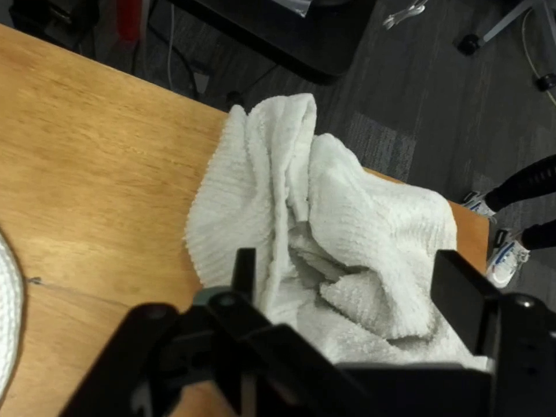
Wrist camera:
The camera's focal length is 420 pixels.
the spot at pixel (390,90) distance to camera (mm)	1583
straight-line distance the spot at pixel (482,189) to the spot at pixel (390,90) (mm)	507
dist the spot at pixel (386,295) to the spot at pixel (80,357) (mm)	168
